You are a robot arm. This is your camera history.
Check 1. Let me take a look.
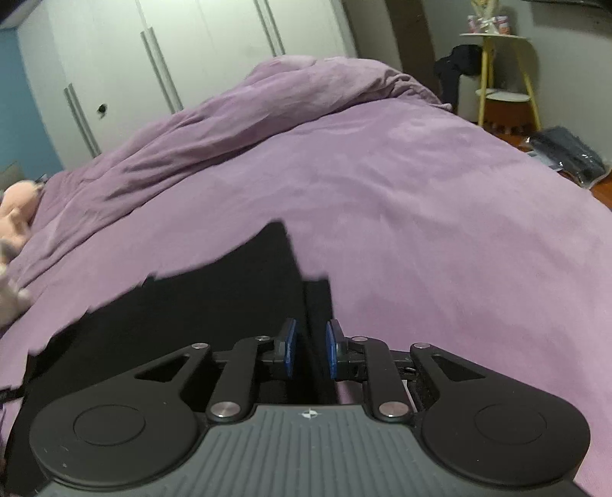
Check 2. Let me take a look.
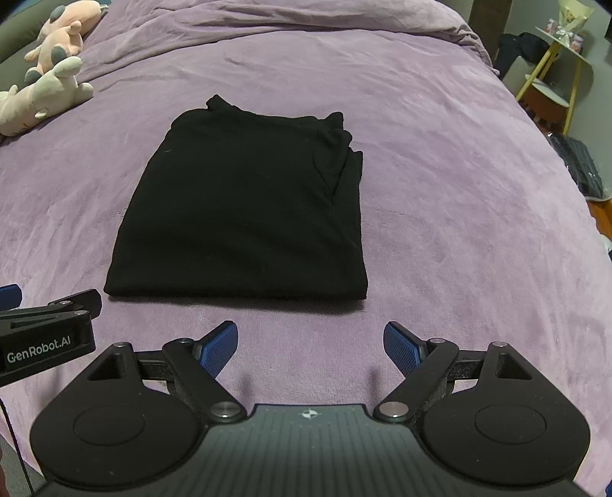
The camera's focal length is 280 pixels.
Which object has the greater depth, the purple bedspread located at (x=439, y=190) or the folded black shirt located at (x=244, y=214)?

The purple bedspread lies farther out.

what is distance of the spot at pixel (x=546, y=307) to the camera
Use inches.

That's 7.7 inches.

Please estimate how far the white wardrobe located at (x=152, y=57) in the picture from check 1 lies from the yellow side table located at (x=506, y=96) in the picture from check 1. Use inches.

Around 88.9 inches.

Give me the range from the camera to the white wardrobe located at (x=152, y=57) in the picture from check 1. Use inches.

The depth is 52.7 inches.

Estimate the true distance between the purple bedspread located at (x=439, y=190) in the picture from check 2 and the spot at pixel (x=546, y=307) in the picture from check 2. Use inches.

Roughly 6.5 inches.

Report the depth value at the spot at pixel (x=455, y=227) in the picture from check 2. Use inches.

About 9.7 inches.

